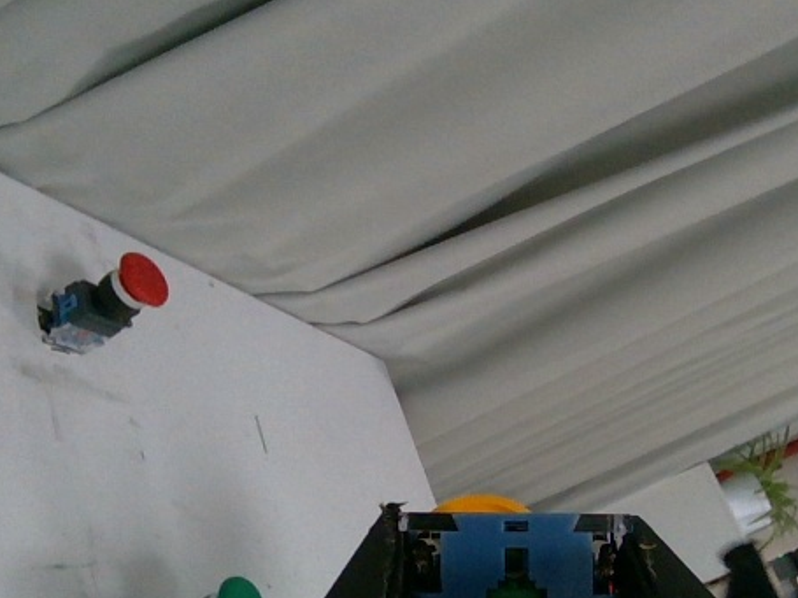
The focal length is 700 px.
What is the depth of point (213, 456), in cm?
54.2
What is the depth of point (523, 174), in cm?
64.5
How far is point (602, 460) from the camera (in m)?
1.426
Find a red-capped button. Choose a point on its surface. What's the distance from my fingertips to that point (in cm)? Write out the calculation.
Where the fingertips would meet: pixel (500, 514), depth ≈ 10.2 cm
Red-capped button: pixel (141, 277), depth ≈ 44.0 cm
Ahead = object depth - fingertip depth = 44.0 - 10.2 = 33.8 cm
Right of the fingertips ≈ -19.7 cm
Down from the fingertips ≈ -7.8 cm
Straight-line distance = sqrt(ahead^2 + right^2 + down^2) = sqrt(33.8^2 + (-19.7)^2 + (-7.8)^2) = 39.9 cm
